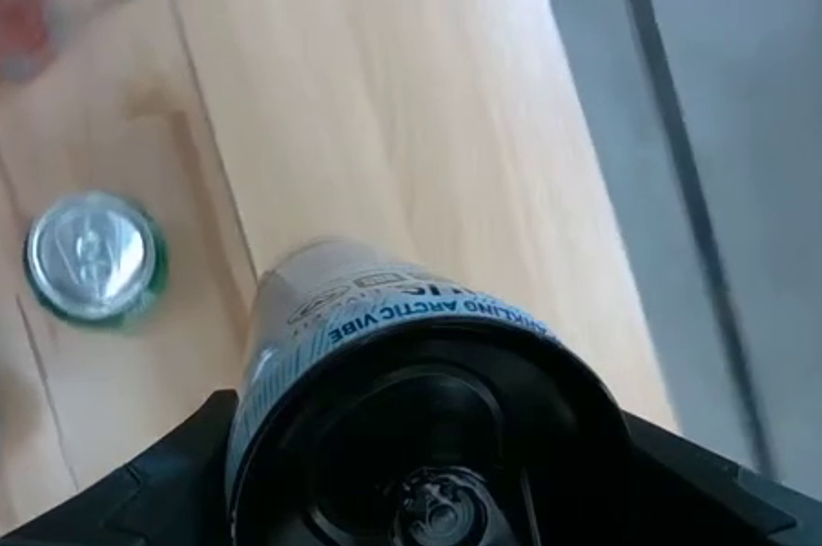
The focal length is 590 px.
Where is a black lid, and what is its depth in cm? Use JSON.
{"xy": [432, 490], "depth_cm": 7.7}
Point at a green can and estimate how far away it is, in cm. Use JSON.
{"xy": [95, 246], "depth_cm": 26.6}
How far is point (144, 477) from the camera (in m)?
0.07
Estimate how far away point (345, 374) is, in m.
0.07
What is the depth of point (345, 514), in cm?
7.8
